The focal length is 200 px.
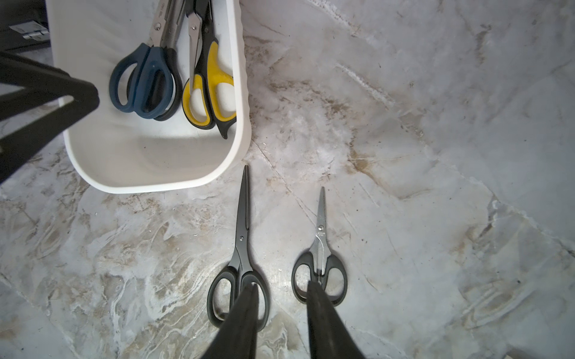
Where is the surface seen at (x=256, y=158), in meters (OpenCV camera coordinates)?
(-0.030, -0.021, 0.225)

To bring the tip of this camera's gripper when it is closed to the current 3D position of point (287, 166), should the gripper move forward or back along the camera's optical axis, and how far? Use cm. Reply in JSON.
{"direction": "forward", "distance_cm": 12.6}

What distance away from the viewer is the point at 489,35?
190 mm

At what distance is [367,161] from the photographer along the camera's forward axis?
21.0cm

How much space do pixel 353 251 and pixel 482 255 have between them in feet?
0.408

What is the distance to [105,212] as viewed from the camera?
25.4cm

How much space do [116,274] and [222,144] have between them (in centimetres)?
21.0

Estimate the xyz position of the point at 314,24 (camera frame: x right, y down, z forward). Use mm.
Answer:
(32, -149, 210)

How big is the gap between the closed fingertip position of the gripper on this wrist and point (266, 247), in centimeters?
13.7

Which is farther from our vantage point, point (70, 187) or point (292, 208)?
point (70, 187)

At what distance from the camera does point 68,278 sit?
26.7 centimetres

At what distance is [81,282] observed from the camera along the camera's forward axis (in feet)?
0.868

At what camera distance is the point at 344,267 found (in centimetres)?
21.8

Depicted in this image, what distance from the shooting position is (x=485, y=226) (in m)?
0.199

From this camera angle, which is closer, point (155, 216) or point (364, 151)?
point (364, 151)

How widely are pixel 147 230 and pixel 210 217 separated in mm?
85

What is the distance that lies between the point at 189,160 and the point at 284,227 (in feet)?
0.433

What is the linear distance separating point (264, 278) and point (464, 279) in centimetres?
20.7

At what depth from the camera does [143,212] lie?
9.73 inches

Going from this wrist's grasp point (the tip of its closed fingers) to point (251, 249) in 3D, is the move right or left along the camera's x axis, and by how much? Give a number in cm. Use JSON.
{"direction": "left", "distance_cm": 3.7}

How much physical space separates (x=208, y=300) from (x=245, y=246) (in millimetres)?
74

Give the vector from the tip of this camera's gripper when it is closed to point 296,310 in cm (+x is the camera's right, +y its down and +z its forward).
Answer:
(1.4, 8.9, 13.3)

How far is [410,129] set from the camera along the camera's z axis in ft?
0.667

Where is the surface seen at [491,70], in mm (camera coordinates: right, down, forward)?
(198, -96, 191)

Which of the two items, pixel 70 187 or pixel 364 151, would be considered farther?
pixel 70 187
